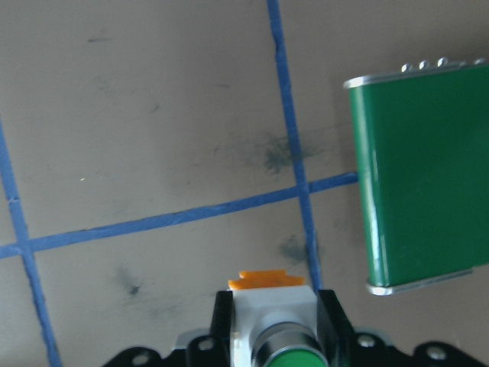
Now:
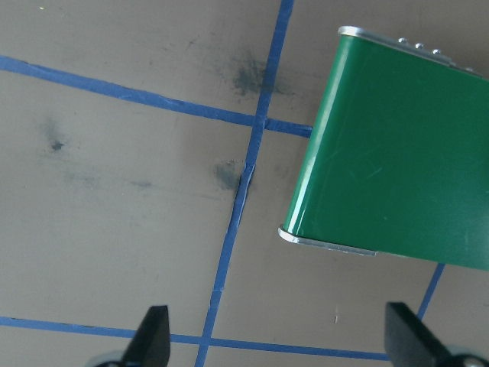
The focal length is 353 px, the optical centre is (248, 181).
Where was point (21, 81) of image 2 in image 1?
[84, 247]
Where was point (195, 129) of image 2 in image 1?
[248, 222]
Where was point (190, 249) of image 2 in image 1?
hidden
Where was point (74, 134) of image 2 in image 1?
[145, 273]
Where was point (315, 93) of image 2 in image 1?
[342, 142]
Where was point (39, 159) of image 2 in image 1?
[123, 308]
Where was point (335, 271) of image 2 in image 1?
[436, 297]
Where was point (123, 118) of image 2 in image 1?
[182, 240]
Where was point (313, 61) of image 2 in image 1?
[327, 115]
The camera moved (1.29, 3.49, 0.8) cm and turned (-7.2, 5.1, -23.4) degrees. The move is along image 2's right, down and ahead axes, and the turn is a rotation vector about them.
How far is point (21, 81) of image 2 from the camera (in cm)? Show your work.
Same point in image 1: (84, 247)
Lens distortion: small
With the camera's turn undone = (84, 247) rotated by (7.2, -5.1, 23.4) degrees = (41, 125)
Parallax in y = 125 − 81 = 44 px
Pixels from centre = 125 − 181 = -56 px
Depth = (focal length × move down − pixels from centre × move ahead) / parallax = (353 × 3.49 − (-56) × 0.8) / 44 = (1231.97 − (-44.8)) / 44 = 1276.77 / 44 = 29.0 cm
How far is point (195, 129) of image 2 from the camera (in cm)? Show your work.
Same point in image 1: (248, 222)
Lens distortion: small
With the camera's turn undone = (248, 222) rotated by (7.2, -5.1, 23.4) degrees = (210, 169)
Parallax in y = 169 − 129 = 40 px
Pixels from centre = 169 − 181 = -12 px
Depth = (focal length × move down − pixels from centre × move ahead) / parallax = (353 × 3.49 − (-12) × 0.8) / 40 = (1231.97 − (-9.6)) / 40 = 1241.57 / 40 = 31.0 cm
